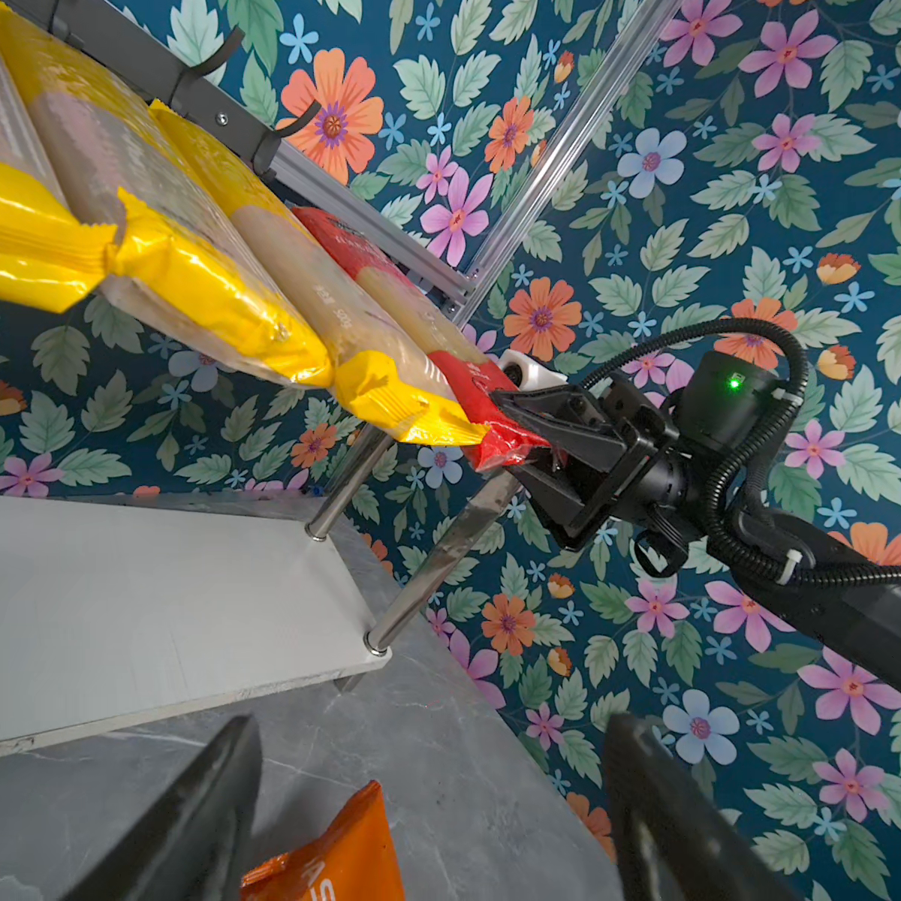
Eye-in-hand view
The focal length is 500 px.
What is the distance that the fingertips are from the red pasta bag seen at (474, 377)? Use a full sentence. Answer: The red pasta bag seen at (474, 377) is located 213 mm from the end effector's fingertips.
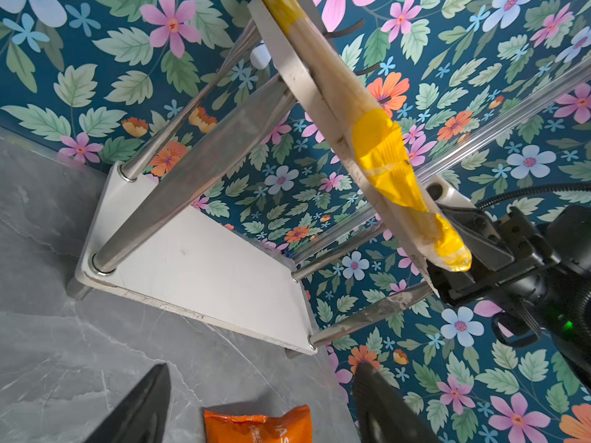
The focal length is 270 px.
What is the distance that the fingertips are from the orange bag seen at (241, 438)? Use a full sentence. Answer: The orange bag seen at (241, 438) is located 352 mm from the end effector's fingertips.
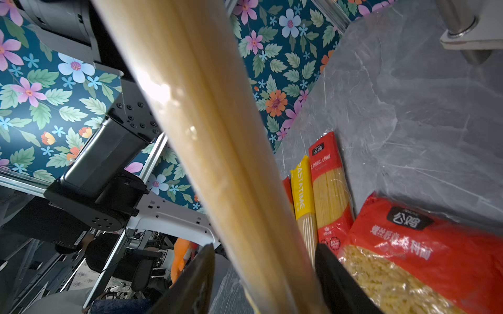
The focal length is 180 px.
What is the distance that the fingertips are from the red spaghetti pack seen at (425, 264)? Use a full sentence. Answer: The red spaghetti pack seen at (425, 264) is located 206 mm from the end effector's fingertips.
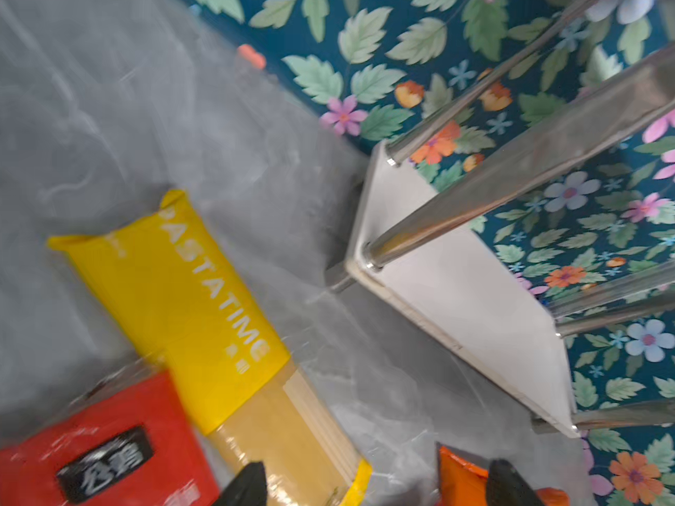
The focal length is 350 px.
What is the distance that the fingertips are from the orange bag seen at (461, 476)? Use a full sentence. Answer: The orange bag seen at (461, 476) is located 341 mm from the end effector's fingertips.
